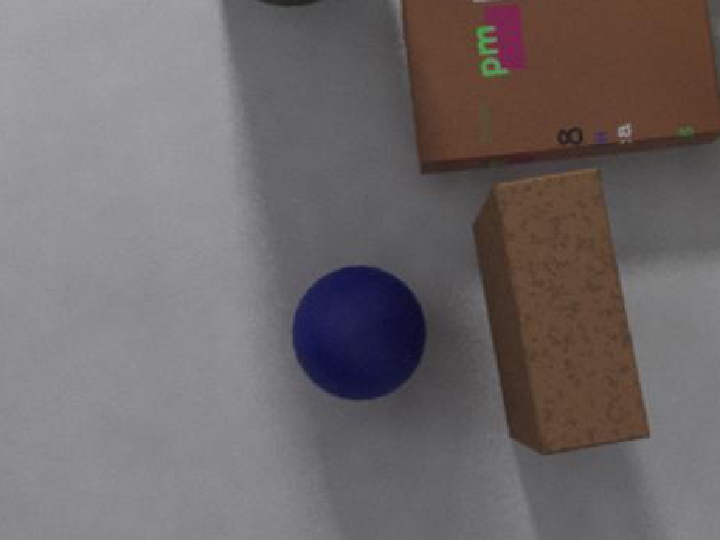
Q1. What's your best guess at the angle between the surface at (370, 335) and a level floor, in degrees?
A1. roughly 11 deg

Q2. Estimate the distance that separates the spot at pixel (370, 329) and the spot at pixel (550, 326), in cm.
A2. roughly 7 cm

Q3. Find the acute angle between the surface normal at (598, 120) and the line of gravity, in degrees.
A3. roughly 0 deg

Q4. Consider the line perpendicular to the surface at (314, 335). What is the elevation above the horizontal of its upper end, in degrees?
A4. roughly 49 deg

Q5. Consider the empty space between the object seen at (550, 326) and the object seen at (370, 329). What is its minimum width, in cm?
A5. roughly 2 cm

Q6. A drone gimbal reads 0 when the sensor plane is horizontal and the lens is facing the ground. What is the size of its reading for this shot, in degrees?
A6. roughly 5 deg

